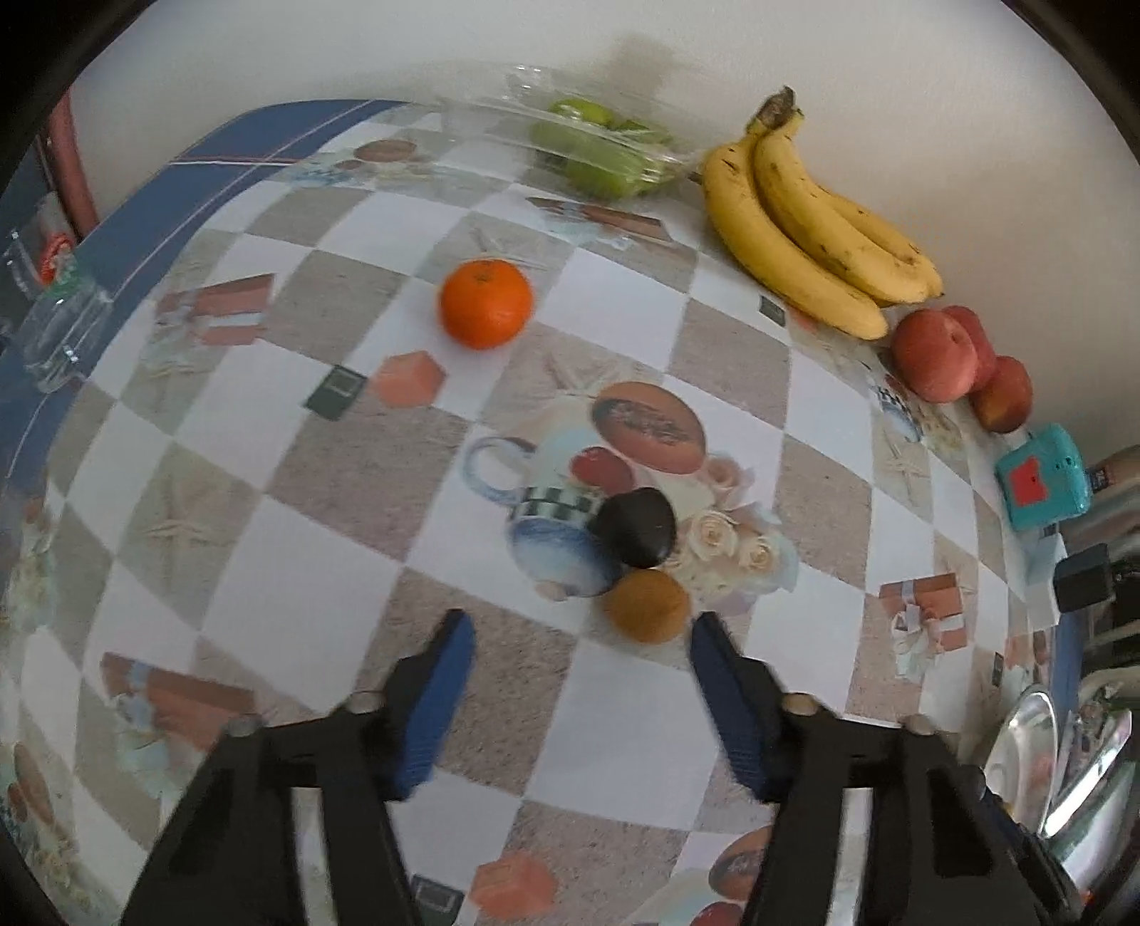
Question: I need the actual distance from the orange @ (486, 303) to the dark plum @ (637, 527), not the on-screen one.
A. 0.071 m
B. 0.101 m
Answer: B

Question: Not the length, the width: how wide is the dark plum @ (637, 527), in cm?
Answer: 2.8 cm

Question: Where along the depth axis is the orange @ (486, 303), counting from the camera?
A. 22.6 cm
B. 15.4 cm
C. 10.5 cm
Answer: B

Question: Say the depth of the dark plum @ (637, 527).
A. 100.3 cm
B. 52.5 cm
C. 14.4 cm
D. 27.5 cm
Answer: C

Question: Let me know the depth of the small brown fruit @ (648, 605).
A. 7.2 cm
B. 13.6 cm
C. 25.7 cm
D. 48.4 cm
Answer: B

